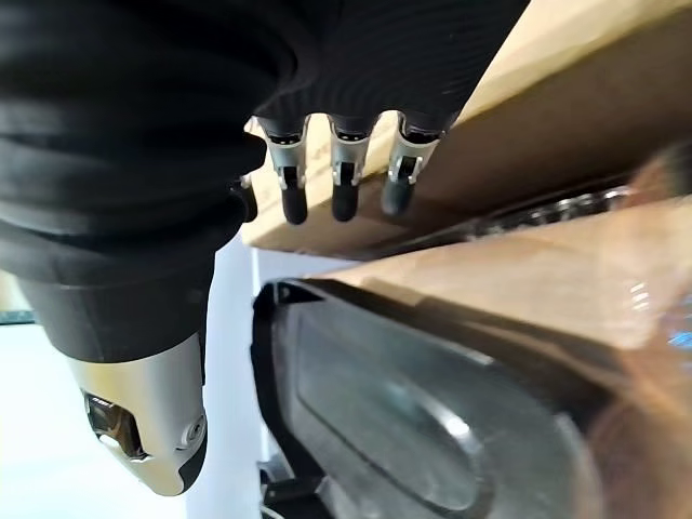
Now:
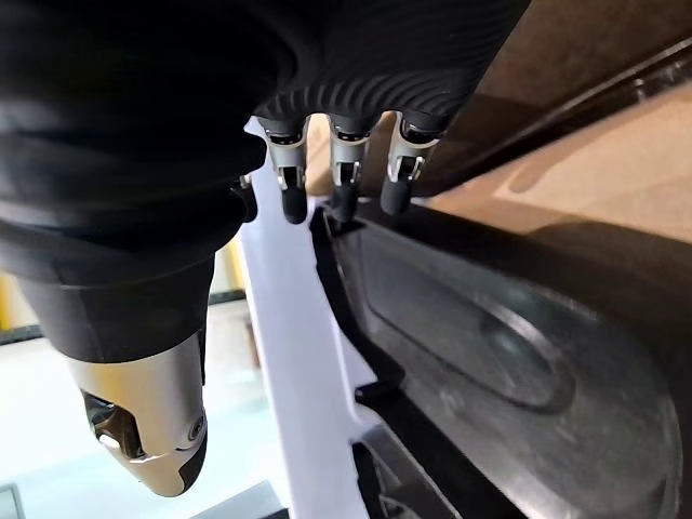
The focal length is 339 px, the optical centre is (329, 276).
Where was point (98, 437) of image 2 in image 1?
on the gripper
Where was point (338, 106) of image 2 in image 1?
on the gripper
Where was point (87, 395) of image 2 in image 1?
on the gripper
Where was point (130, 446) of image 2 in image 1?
on the gripper
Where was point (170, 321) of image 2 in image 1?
on the gripper
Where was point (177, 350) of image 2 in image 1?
on the gripper
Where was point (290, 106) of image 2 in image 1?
on the gripper
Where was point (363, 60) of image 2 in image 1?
on the gripper
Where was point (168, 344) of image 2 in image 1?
on the gripper
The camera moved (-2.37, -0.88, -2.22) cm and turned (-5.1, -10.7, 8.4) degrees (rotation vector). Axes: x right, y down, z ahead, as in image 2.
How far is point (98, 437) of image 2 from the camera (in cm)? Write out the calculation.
In image 1: it moves with the camera, so can't triangulate
Depth ≈ 8.1 cm
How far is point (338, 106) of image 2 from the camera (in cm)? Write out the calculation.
In image 1: it moves with the camera, so can't triangulate
Depth ≈ 7.8 cm
